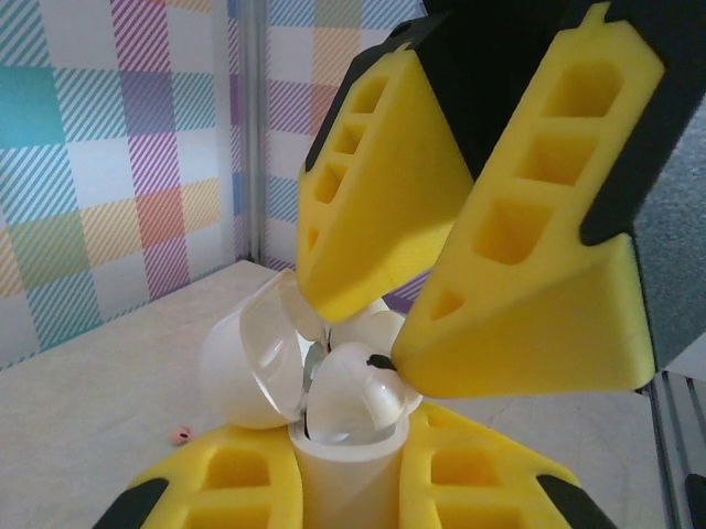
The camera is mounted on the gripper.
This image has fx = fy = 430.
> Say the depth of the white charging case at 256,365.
6.6 cm
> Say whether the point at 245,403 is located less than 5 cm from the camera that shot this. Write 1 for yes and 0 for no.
0
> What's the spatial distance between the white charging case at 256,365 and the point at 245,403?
0.6 cm
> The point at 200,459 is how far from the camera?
6.4 cm
